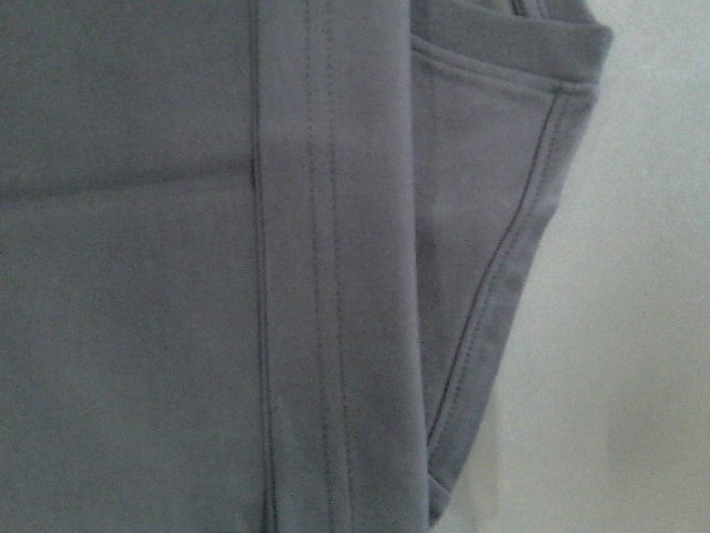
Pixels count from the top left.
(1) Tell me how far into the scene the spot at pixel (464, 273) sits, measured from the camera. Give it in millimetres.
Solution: 156 mm.
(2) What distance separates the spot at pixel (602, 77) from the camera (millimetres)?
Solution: 167 mm.
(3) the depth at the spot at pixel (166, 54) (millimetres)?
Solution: 139 mm.
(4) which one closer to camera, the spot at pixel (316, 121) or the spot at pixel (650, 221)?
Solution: The spot at pixel (316, 121).
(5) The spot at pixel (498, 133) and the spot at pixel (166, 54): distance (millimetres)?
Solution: 99 mm.
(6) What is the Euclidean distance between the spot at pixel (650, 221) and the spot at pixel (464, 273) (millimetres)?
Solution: 69 mm.
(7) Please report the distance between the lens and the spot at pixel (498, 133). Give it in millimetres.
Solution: 158 mm.
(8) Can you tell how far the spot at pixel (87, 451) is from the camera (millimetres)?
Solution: 137 mm.
